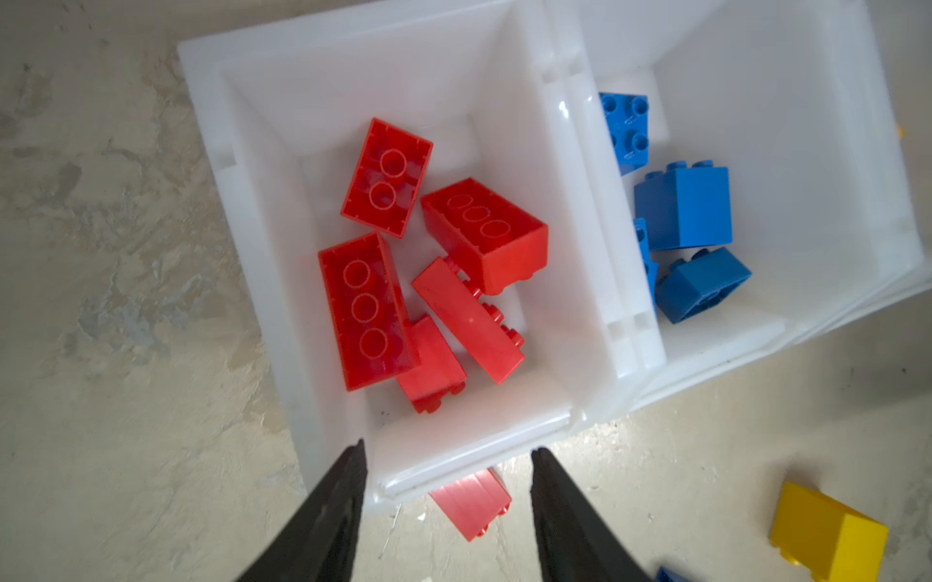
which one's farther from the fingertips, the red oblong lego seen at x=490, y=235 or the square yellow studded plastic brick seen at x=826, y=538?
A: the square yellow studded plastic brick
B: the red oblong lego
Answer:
A
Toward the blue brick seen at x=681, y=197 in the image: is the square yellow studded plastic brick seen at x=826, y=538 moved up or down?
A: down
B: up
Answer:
B
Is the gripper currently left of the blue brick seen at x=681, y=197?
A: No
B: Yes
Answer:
B
